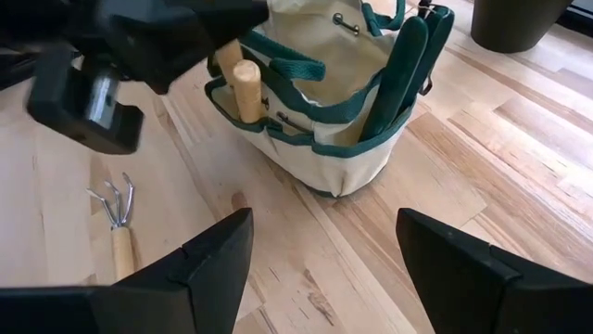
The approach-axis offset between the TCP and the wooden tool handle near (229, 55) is 113 millimeters.
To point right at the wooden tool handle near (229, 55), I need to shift 58 millimeters to the left and 55 millimeters up.
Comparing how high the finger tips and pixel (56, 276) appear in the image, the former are higher.
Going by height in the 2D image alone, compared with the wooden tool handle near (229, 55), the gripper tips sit lower.
